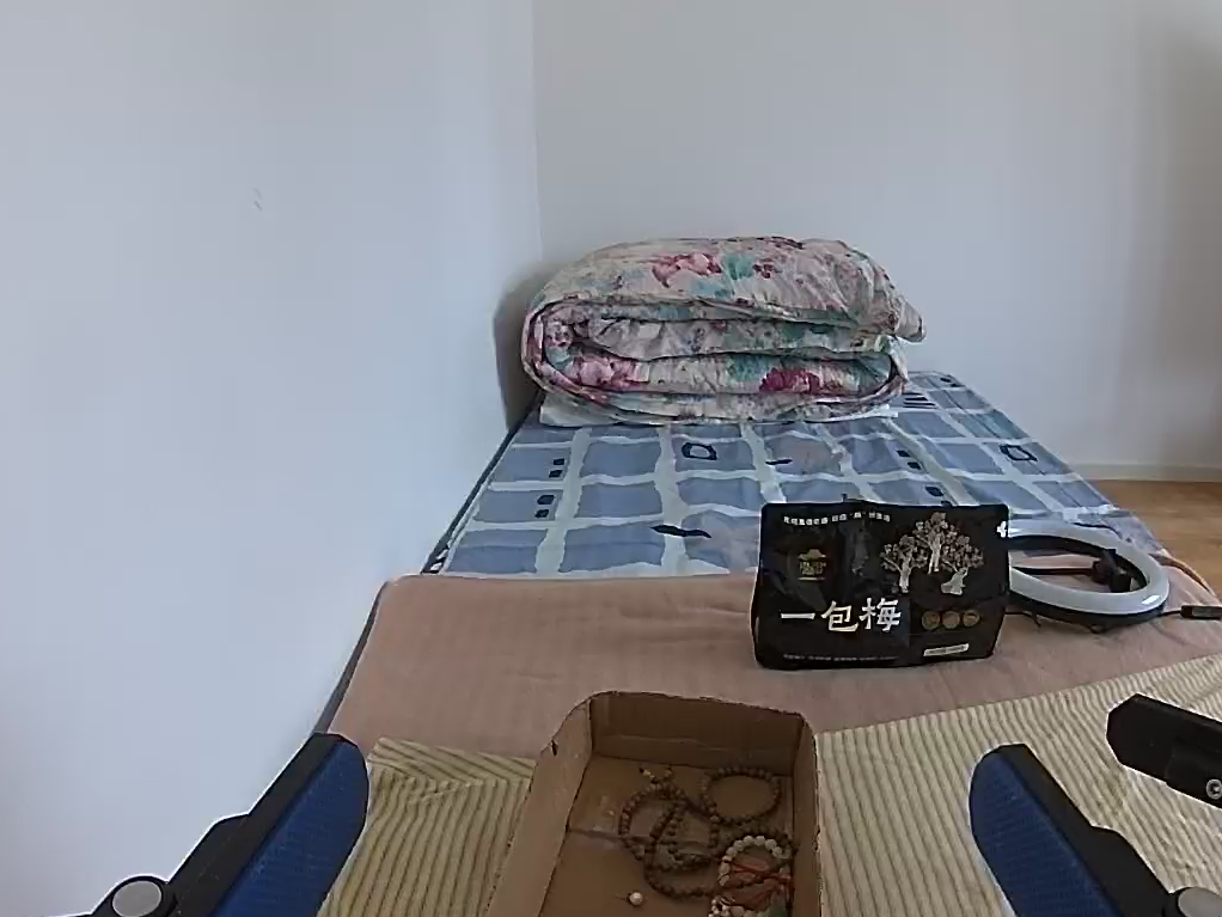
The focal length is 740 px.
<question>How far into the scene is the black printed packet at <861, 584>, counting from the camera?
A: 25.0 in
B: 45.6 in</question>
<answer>A</answer>
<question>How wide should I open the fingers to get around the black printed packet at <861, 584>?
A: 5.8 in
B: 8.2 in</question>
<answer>A</answer>
